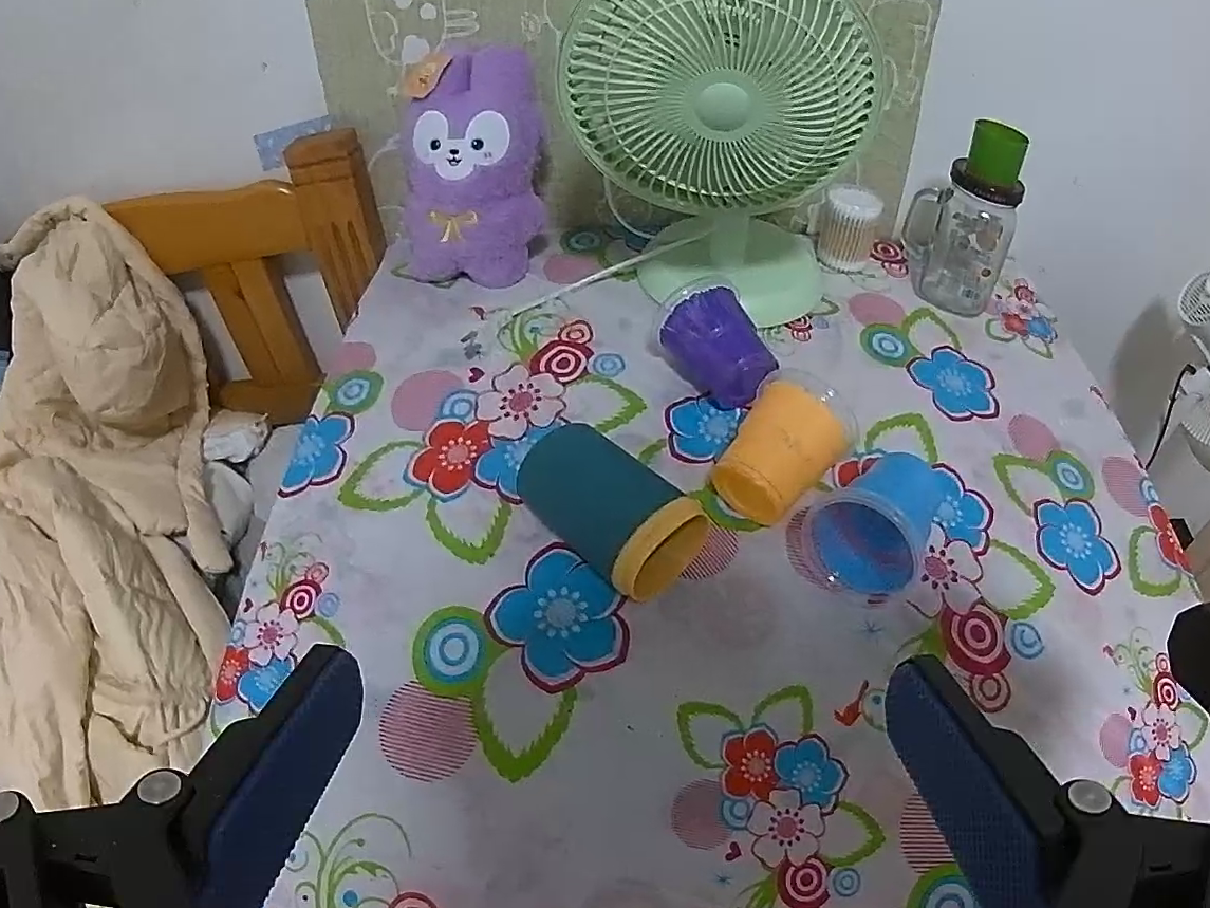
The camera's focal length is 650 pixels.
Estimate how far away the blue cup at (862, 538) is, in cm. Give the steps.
Actual span: about 9.2 cm
Endpoints: (843, 590), (895, 453)
Apparent span = sqrt((895 - 843)^2 + (590 - 453)^2) = 147 px
Depth = focal length * actual span / apparent span = 650 * 9.2 / 147 = 40.7 cm
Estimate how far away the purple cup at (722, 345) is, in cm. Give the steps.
Actual span: about 6.5 cm
Endpoints: (684, 376), (752, 322)
Apparent span = sqrt((752 - 684)^2 + (376 - 322)^2) = 87 px
Depth = focal length * actual span / apparent span = 650 * 6.5 / 87 = 48.6 cm
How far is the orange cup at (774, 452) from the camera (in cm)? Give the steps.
Actual span: about 9.2 cm
Endpoints: (726, 505), (823, 400)
Apparent span = sqrt((823 - 726)^2 + (505 - 400)^2) = 143 px
Depth = focal length * actual span / apparent span = 650 * 9.2 / 143 = 41.8 cm
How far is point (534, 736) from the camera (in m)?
0.332
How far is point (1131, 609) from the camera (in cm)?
35.7
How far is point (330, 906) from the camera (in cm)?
26.1
